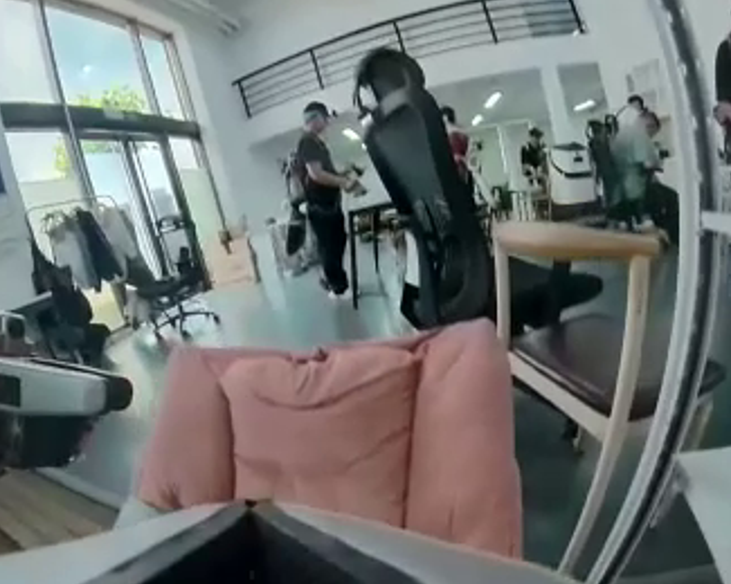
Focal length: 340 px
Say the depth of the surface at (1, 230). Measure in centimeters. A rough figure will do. I'd estimate 169 centimeters.
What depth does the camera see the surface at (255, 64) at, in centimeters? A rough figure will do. It's roughly 565 centimeters from the lens.
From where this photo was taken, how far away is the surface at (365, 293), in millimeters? Approximately 3071 millimeters.
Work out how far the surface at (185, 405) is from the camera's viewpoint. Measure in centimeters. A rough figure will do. I'd say 58 centimeters.
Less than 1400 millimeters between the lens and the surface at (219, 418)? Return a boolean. True
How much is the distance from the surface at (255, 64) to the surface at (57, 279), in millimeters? About 5598 millimeters.
